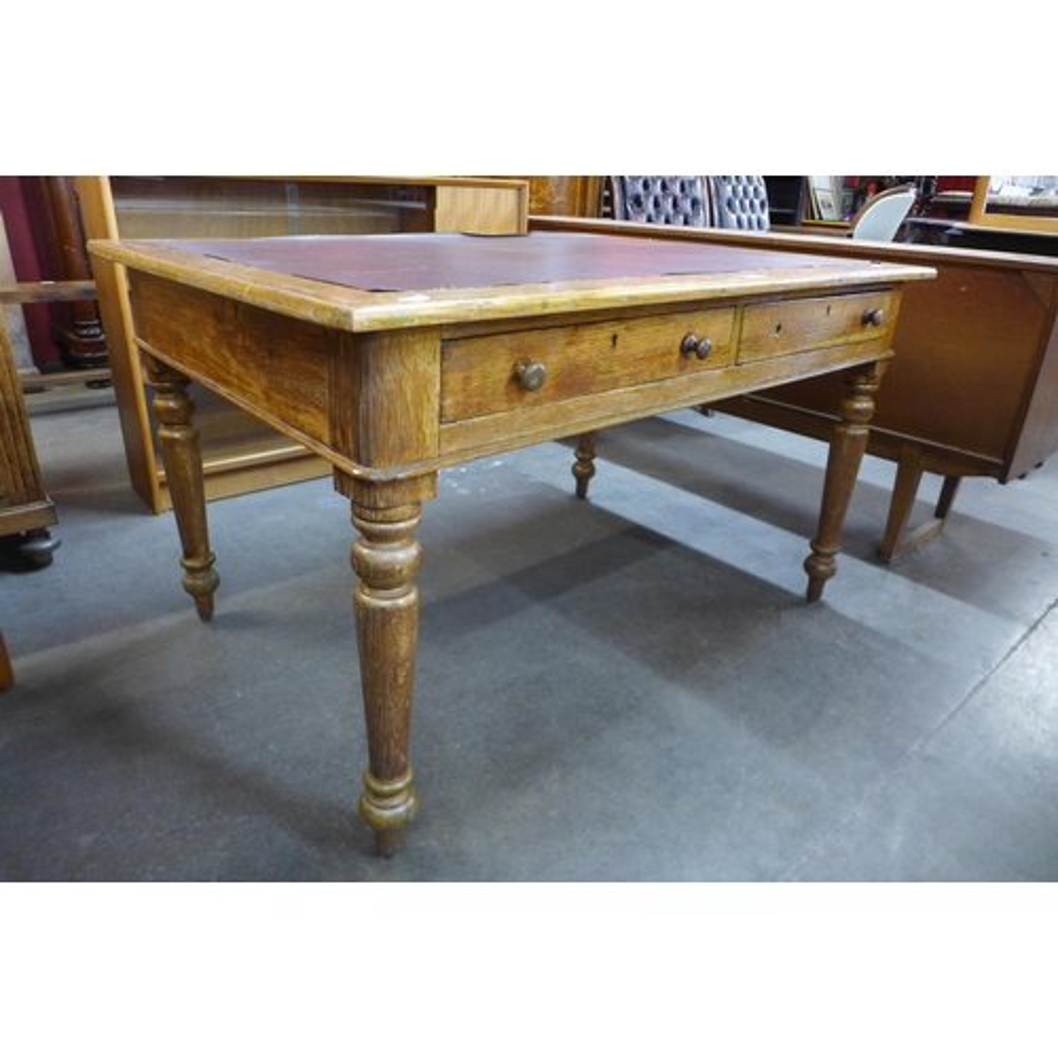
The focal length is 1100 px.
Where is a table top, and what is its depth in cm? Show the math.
Pixel: (483, 271)
Edges: (89, 246), (927, 271)
Size in the image = sqrt((927 - 89)^2 + (271 - 246)^2) = 838 px
Physical size ≈ 138.9 cm
Depth = focal length * physical size / size in the image = 1100 * 138.9 / 838 = 182.3 cm
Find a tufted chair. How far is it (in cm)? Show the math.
Pixel: (661, 199)
Edges: (610, 193), (707, 204)
Size in the image = sqrt((707 - 610)^2 + (204 - 193)^2) = 98 px
Physical size ≈ 41.5 cm
Depth = focal length * physical size / size in the image = 1100 * 41.5 / 98 = 465.8 cm
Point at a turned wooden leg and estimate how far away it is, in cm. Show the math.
Pixel: (386, 650)
Edges: (386, 485), (386, 853)
Size in the image = 853 - 485 = 368 px
Physical size ≈ 57.6 cm
Depth = focal length * physical size / size in the image = 1100 * 57.6 / 368 = 172.2 cm
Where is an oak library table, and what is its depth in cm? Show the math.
Pixel: (477, 386)
Edges: (159, 430), (927, 278)
Size in the image = sqrt((927 - 159)^2 + (430 - 278)^2) = 783 px
Physical size ≈ 125.7 cm
Depth = focal length * physical size / size in the image = 1100 * 125.7 / 783 = 176.6 cm
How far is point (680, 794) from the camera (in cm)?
208.5
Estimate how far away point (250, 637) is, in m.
2.509
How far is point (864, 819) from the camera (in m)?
2.040
